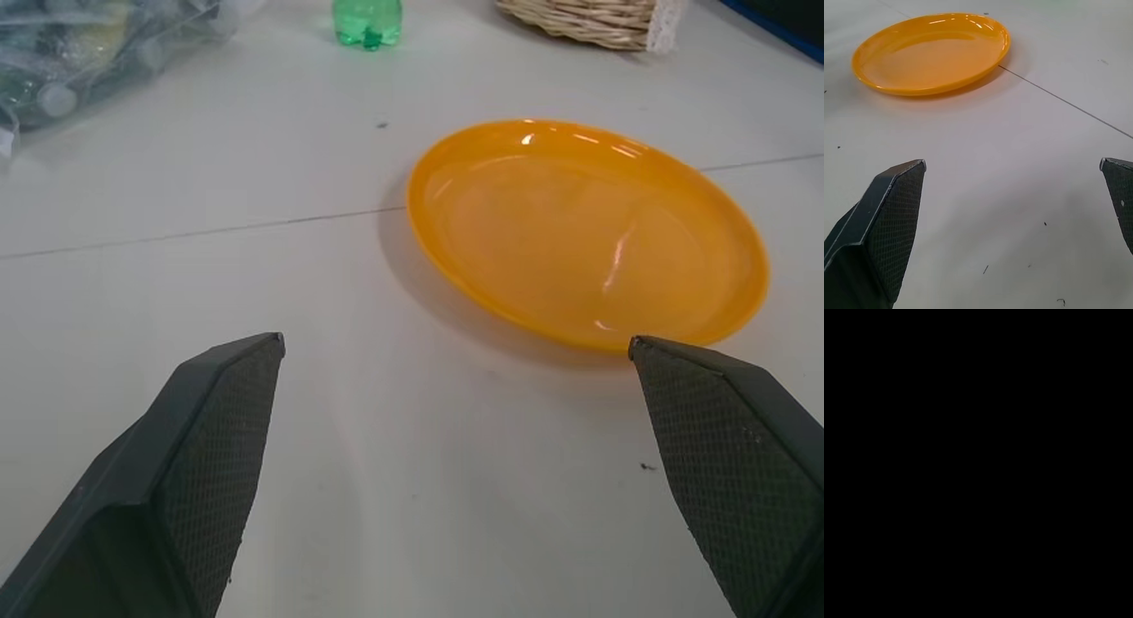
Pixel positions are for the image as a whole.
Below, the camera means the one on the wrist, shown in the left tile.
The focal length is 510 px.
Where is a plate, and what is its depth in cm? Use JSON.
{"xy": [584, 232], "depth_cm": 29.2}
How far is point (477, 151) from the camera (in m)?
0.33
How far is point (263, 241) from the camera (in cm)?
27.3
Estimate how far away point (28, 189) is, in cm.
29.3
